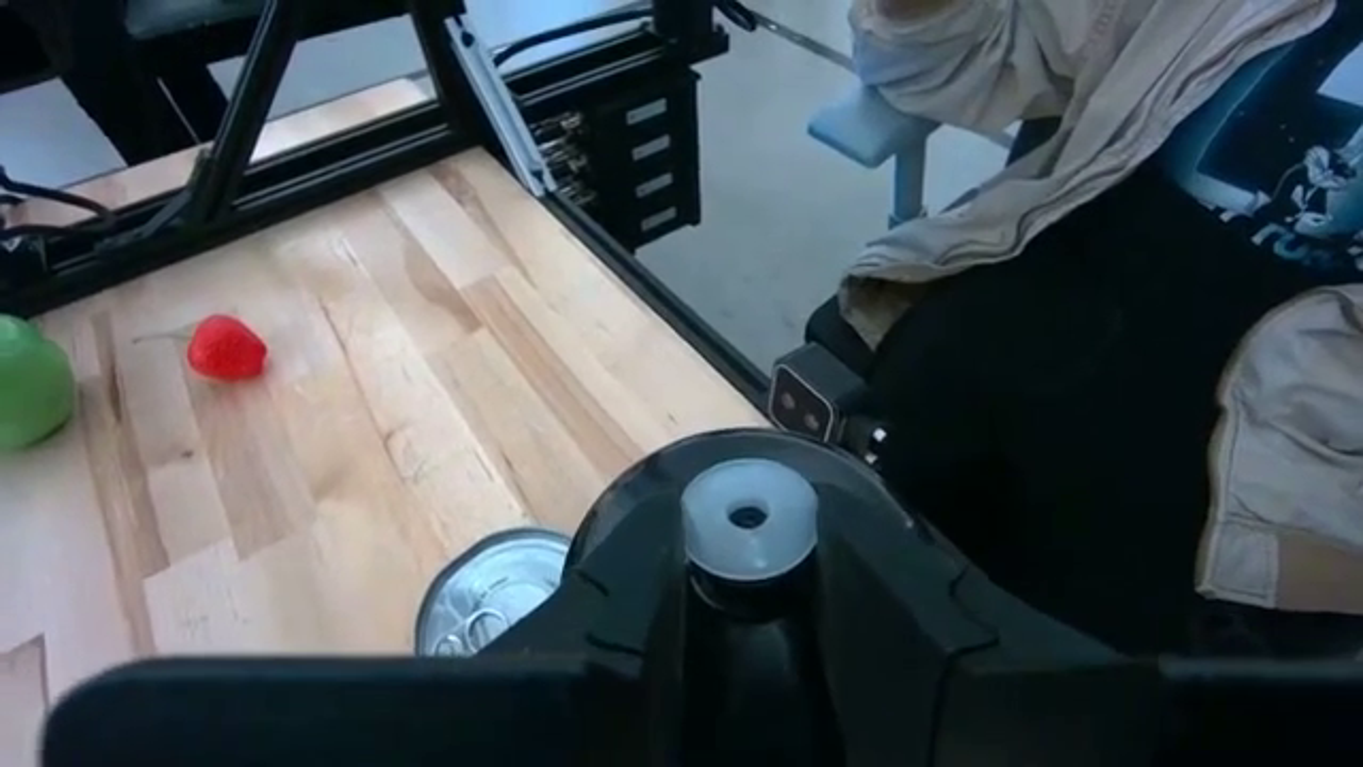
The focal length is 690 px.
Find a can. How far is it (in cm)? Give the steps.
Location: (499, 582)
Edges: (415, 644), (559, 535)
Apparent span = √((559 − 415)² + (644 − 535)²) = 181 px
Real span ≈ 7.5 cm
Distance from the camera = focal length × real span / apparent span = 690 × 7.5 / 181 = 28.6 cm
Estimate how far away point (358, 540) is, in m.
0.357
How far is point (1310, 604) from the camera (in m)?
0.525
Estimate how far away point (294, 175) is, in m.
0.577
